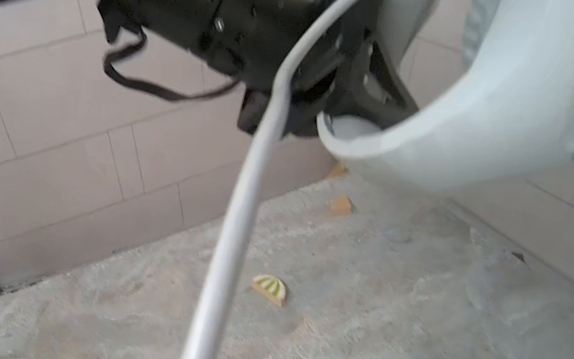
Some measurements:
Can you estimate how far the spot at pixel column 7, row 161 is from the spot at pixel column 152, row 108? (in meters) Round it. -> Around 0.22 m.
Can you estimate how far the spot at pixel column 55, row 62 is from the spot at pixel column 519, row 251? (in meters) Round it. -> Around 0.68 m.
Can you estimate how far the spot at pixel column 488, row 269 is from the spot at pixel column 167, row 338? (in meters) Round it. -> Around 0.43 m.
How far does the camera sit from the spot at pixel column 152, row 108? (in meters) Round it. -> Maybe 0.61 m.
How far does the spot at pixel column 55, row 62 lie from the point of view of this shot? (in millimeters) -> 503 mm, roughly.
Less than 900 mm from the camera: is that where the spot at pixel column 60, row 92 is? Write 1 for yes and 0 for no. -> 1
